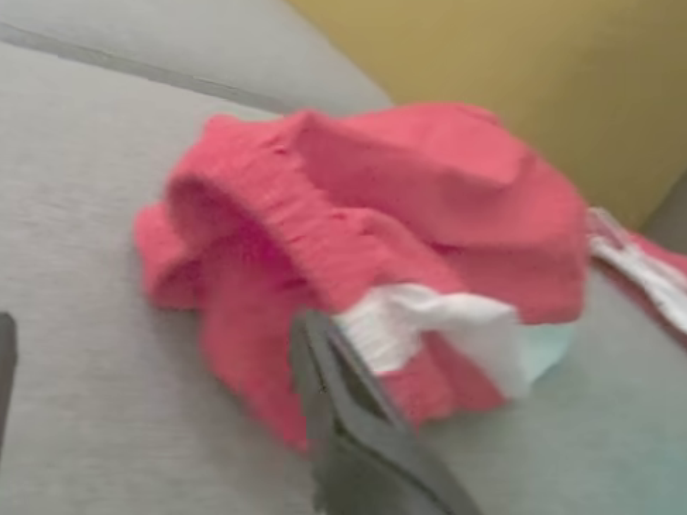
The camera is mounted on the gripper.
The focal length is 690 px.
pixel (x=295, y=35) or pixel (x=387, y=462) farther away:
pixel (x=295, y=35)
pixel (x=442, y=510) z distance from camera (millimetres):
79
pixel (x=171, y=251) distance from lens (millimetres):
203
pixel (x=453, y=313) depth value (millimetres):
203
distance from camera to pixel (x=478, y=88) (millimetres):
856
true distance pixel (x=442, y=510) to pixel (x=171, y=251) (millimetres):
141
